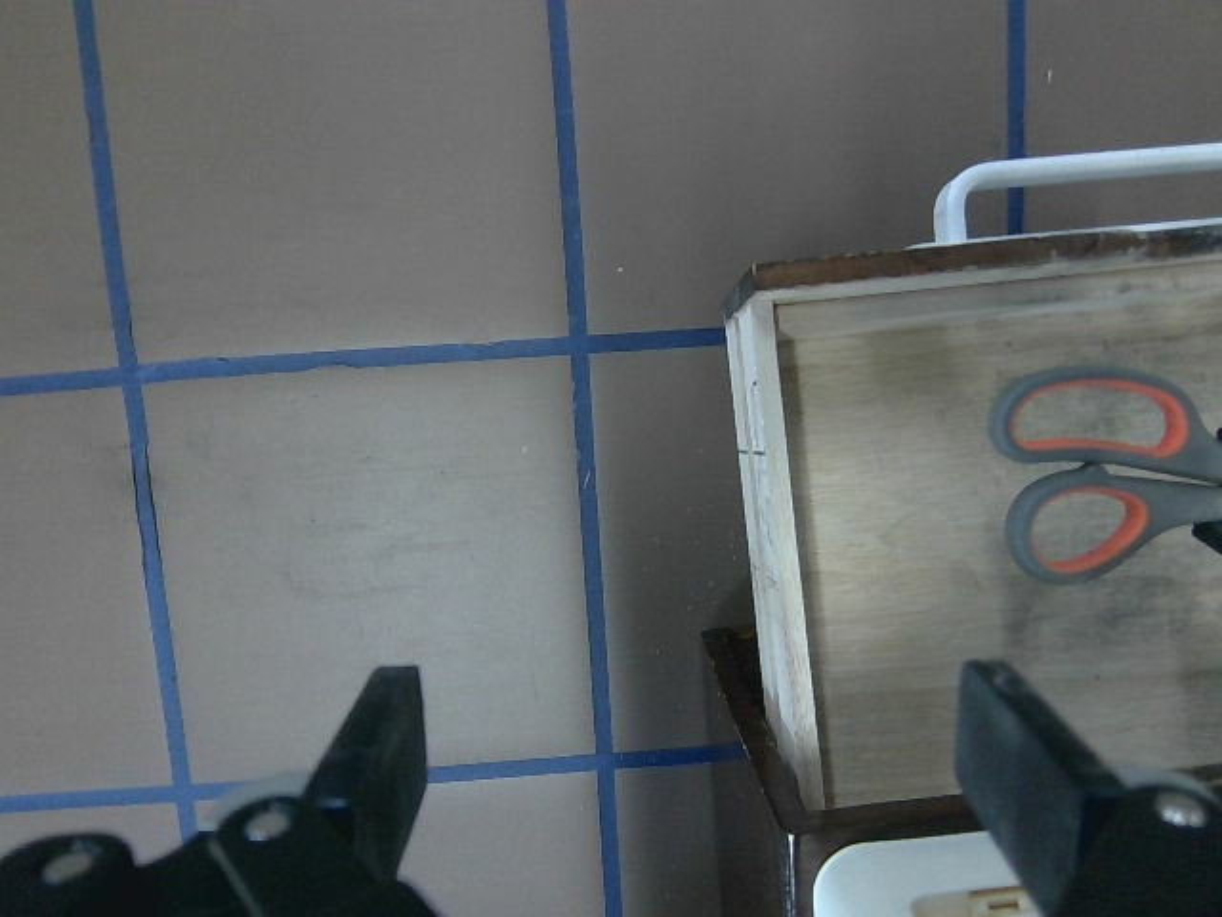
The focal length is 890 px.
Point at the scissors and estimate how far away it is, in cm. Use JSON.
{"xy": [1156, 505], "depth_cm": 37.5}
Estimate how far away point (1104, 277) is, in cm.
33.0
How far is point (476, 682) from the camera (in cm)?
49.9
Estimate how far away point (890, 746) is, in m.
0.375
